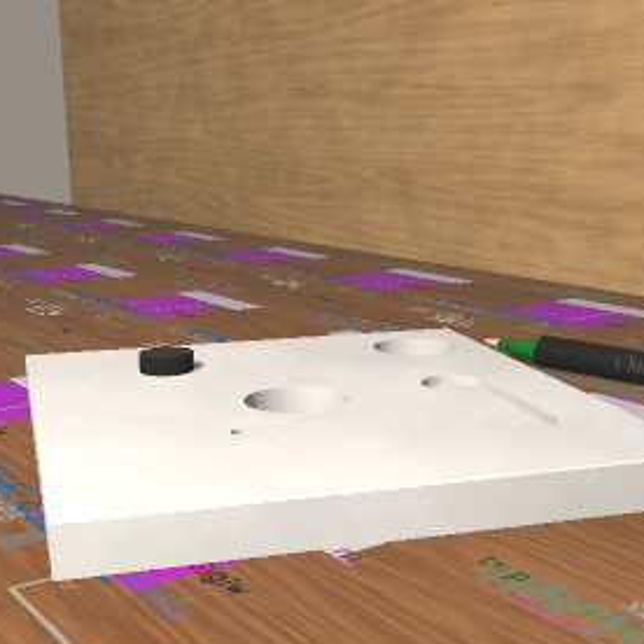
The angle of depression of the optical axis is 11°.
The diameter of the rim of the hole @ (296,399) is 3.4 cm.
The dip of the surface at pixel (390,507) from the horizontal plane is 90°.
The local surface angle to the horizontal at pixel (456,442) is 0°.
